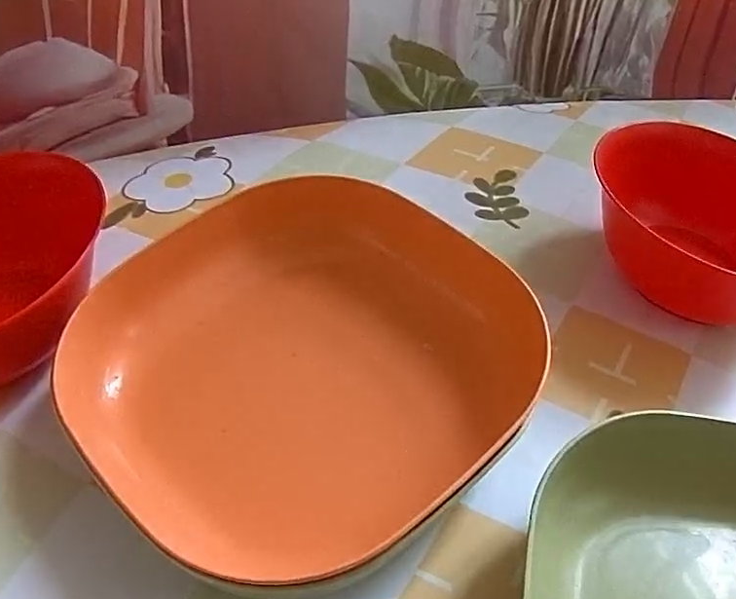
Prompt: Could you tell me how far apart pixel 61,356 and pixel 367,401 really are?
Response: 109 mm

Prompt: How much more distant from the viewpoint is pixel 248,33 than pixel 61,356?
Response: 252 mm

Prompt: Find the distance between pixel 58,257 and the camera.
Response: 300 mm

Prompt: Tell me the distance between the camera and pixel 218,12.
Response: 468 mm

Prompt: Pixel 367,401: more than 200 mm from the lens or not? Return a boolean.
Response: true

